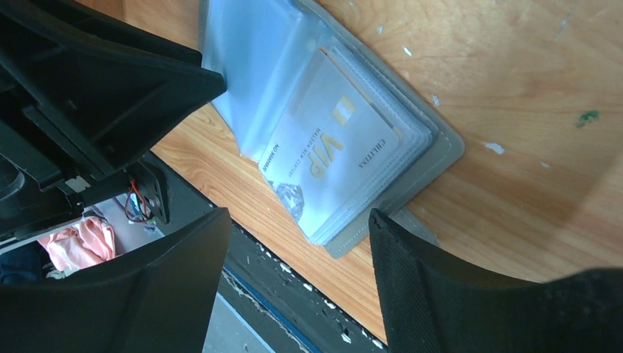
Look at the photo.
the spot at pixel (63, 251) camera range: 0.738 metres
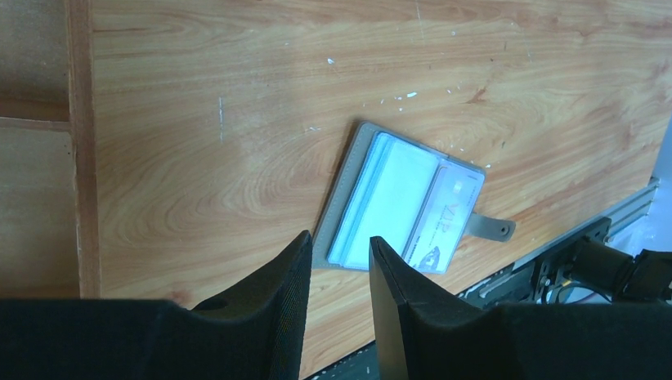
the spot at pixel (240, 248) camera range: 0.212 metres
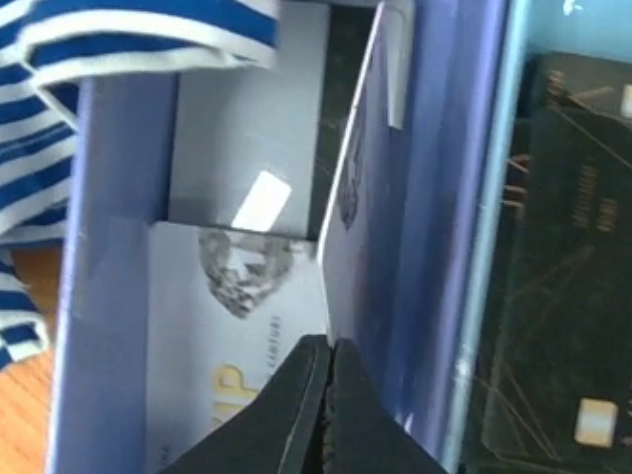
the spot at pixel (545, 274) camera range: 0.199 metres
